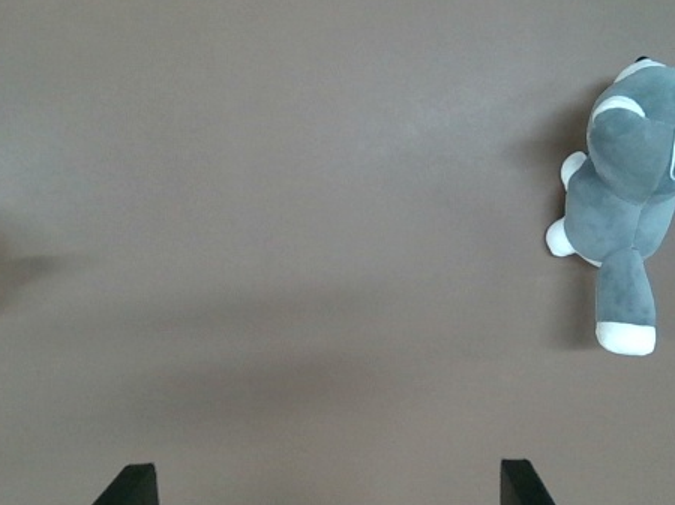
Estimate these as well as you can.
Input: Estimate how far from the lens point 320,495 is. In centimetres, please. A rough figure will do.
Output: About 67 cm from the camera.
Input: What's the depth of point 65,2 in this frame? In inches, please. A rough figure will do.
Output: Somewhere near 25 in.
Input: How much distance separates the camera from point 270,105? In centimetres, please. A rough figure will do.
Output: It's 63 cm away.
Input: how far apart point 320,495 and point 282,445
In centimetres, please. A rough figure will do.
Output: Looks like 7 cm.
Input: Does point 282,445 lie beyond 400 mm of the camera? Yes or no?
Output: yes
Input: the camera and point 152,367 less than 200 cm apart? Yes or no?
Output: yes
